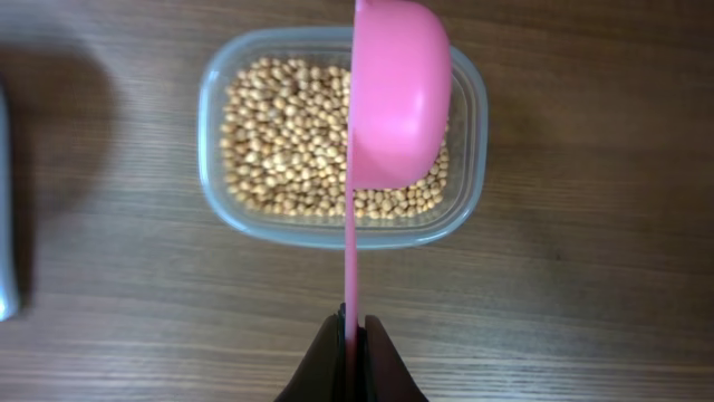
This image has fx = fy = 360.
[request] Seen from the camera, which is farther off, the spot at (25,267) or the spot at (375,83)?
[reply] the spot at (25,267)
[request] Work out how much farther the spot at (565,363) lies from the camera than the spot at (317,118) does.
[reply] approximately 7.3 cm
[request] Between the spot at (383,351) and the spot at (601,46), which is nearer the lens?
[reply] the spot at (383,351)
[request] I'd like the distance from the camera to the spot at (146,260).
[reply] approximately 27.4 cm
